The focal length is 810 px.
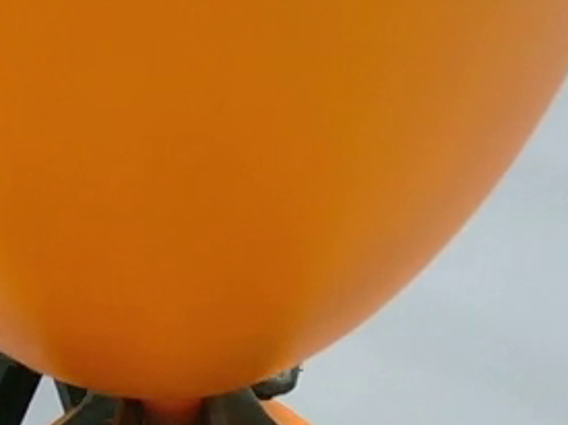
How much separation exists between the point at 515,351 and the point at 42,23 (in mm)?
725

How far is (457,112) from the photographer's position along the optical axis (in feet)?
0.244

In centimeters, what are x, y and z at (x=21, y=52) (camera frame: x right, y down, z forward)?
(-2.0, -1.2, 5.9)

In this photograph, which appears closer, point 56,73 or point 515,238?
point 56,73

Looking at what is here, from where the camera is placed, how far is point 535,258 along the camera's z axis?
0.743 meters

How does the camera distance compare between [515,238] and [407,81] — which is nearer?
[407,81]

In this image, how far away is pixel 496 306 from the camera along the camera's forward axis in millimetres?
757

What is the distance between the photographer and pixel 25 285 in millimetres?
79

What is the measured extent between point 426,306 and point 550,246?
13.4cm

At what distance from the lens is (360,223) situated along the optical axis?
7.9 centimetres

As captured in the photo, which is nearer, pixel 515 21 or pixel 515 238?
pixel 515 21

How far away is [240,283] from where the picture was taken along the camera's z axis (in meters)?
0.080

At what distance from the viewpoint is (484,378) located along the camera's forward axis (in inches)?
29.46

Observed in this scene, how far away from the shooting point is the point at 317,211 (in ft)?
0.247

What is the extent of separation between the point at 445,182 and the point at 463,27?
0.018m

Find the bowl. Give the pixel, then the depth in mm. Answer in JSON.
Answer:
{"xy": [137, 64], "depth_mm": 61}

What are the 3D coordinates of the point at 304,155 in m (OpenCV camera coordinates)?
(0.002, -0.005, 0.070)

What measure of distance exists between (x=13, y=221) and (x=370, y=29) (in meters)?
0.035
